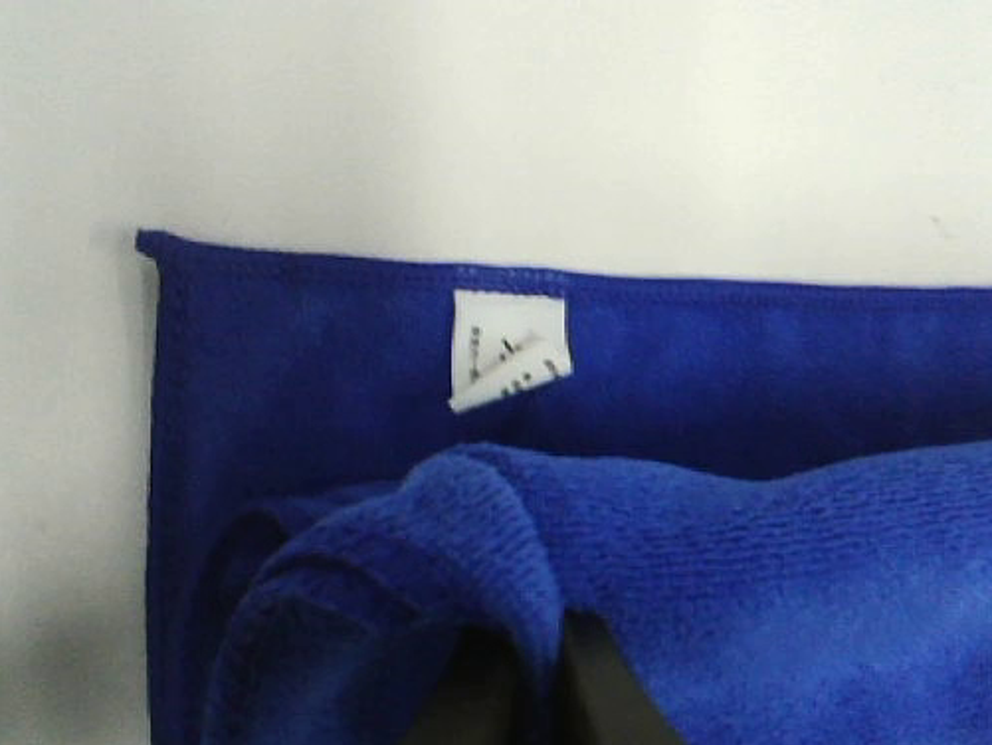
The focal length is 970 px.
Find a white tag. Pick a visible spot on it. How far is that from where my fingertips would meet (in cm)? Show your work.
Where the fingertips would meet: at (528, 689), depth ≈ 12.1 cm
White tag: at (507, 351), depth ≈ 20.2 cm
Ahead = object depth − fingertip depth = 20.2 − 12.1 = 8.1 cm
Right of the fingertips ≈ -0.4 cm
Down from the fingertips ≈ -4.8 cm
Straight-line distance = √(ahead² + right² + down²) = √(8.1² + (-0.4)² + (-4.8)²) = 9.4 cm
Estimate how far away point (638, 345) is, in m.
0.214
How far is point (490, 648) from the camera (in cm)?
10.6
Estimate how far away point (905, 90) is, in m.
0.252
